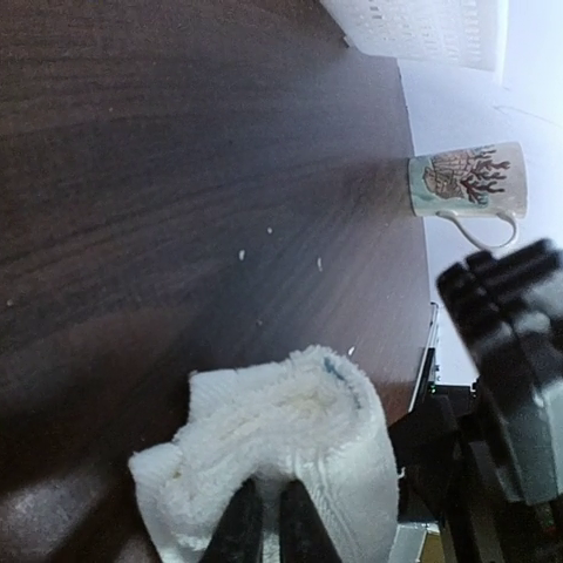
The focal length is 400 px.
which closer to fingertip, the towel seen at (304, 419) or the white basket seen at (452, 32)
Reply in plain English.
closer: the towel
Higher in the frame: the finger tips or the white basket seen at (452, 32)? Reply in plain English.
The white basket seen at (452, 32) is higher in the frame.
